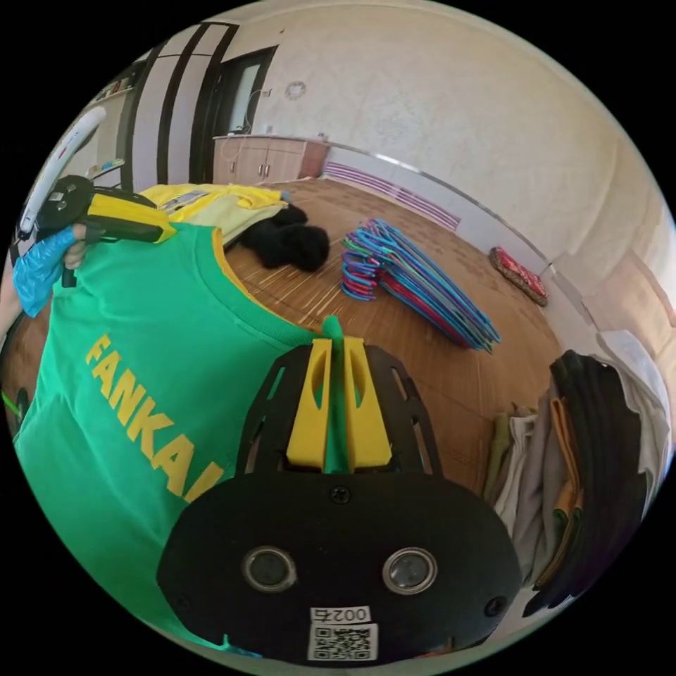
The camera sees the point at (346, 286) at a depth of 409 mm.
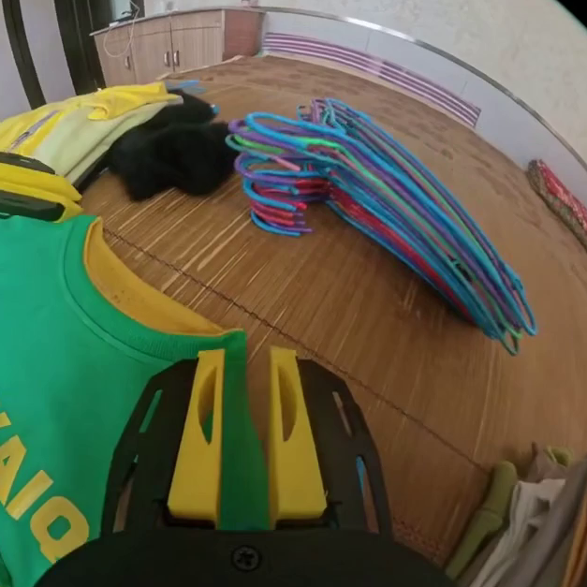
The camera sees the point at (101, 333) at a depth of 196 mm.
